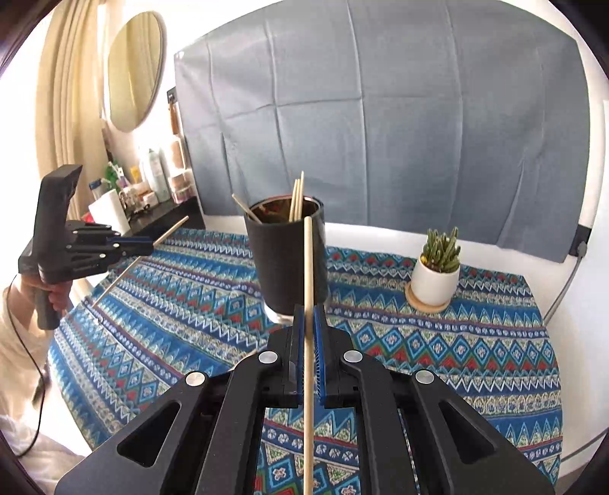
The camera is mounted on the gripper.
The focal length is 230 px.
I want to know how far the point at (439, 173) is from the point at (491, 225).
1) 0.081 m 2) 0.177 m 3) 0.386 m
2

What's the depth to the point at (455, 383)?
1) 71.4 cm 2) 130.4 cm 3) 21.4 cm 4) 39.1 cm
3

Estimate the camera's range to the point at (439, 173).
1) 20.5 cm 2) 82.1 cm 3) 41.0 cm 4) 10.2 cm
3

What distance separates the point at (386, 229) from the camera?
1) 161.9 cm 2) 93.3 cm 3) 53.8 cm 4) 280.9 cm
3

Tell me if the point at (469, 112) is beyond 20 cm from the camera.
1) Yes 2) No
1

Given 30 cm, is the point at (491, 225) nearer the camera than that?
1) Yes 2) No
2

